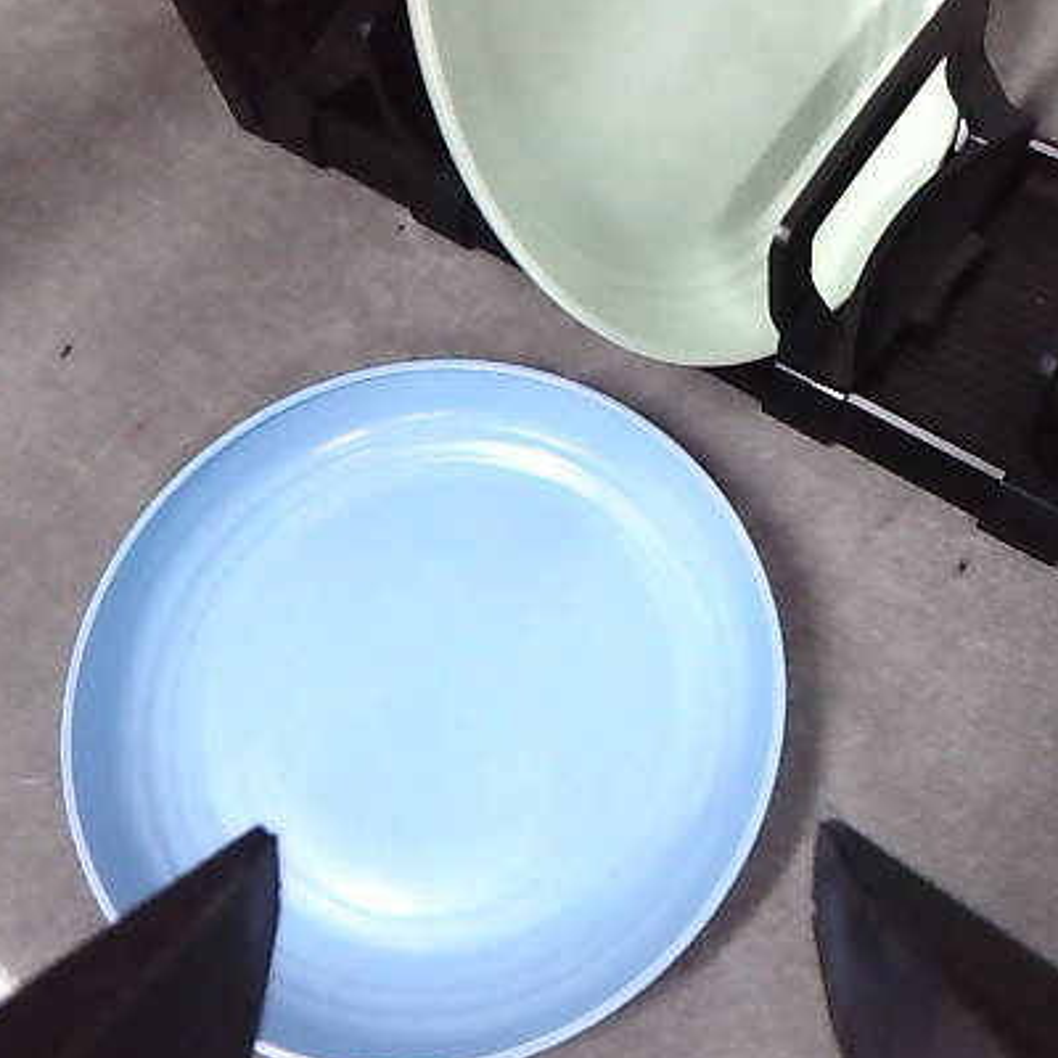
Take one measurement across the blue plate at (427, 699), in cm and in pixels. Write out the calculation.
Real size ~ 19.8 cm
Opposite edges: (167, 482), (692, 946)
Size in the image = sqrt((692 - 167)**2 + (946 - 482)**2) = 701 px
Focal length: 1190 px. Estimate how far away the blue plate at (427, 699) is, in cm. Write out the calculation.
Depth = focal length * real size / size in the image = 1190 * 19.8 / 701 = 33.6 cm
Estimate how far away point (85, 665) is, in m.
0.339
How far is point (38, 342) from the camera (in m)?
0.413
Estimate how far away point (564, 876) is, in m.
0.318
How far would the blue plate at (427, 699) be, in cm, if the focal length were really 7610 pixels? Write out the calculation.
Depth = focal length * real size / size in the image = 7610 * 19.8 / 701 = 214.9 cm
